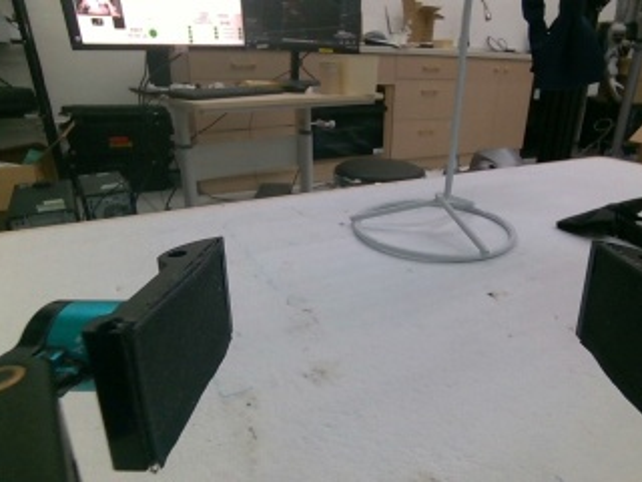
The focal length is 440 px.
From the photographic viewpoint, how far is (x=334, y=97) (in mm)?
1605

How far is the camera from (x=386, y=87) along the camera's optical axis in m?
2.61

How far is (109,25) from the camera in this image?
4.771 ft

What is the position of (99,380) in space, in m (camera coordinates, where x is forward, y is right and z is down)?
(0.064, -0.031, 0.019)

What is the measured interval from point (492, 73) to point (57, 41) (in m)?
2.61

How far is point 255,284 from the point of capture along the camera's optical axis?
28.9 centimetres

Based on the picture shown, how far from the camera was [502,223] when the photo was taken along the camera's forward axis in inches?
14.75

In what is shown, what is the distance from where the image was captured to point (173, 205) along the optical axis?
255.5 centimetres

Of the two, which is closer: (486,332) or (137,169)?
(486,332)

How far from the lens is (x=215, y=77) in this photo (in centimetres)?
244.1

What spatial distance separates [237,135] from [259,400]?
97.22 inches

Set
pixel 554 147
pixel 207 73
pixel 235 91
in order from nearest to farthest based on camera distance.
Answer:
pixel 235 91 → pixel 554 147 → pixel 207 73

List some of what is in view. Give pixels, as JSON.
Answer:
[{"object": "white wire display stand", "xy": [438, 225]}]

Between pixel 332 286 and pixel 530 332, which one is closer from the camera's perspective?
pixel 530 332

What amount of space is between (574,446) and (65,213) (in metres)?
1.46

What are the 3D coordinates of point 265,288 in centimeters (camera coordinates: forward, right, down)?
(28.3, -3.4, 3.0)

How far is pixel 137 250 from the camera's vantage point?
34.1 centimetres

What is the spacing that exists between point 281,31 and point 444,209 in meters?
1.68
